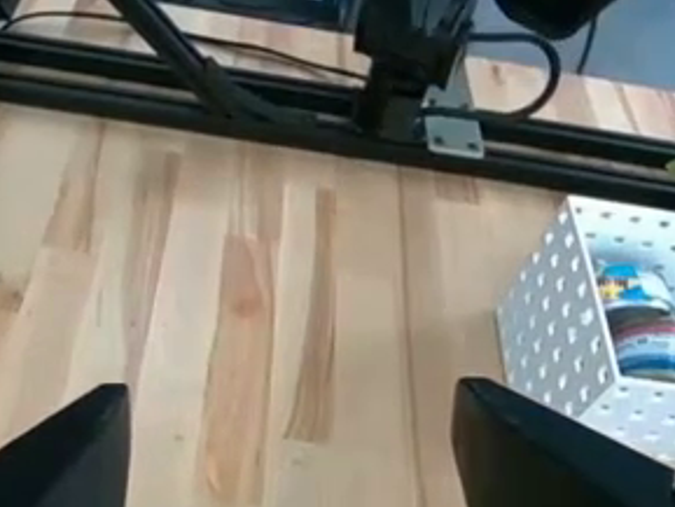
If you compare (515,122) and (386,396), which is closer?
(386,396)

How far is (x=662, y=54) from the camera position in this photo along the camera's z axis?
8.885 ft

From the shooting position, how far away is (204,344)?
51.9 centimetres

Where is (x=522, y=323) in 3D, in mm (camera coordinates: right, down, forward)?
(126, 50, 549)

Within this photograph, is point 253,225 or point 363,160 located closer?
point 253,225

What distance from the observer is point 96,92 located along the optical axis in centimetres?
64.4

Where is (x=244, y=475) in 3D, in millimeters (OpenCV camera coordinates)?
(-58, 137, 462)

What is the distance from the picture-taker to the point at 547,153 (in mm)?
738

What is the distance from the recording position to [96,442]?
0.081 m

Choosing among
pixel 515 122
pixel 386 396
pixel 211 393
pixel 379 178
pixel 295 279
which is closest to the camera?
pixel 211 393

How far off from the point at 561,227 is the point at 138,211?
1.006 feet

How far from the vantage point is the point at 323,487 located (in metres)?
0.470

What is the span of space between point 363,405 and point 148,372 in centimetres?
14.6

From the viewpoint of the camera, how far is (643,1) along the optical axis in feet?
9.628

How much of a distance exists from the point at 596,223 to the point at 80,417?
1.594 feet

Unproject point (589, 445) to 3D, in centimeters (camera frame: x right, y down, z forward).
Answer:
(2.8, 2.1, 8.8)

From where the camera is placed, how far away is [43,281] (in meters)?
0.520

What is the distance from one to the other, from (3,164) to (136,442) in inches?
10.54

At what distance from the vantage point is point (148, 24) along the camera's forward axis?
0.579m

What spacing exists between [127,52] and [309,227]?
9.41 inches

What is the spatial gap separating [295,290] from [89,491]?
491mm

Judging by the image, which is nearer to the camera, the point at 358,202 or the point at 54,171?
the point at 54,171

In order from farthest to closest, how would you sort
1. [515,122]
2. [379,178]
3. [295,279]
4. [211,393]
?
[515,122], [379,178], [295,279], [211,393]
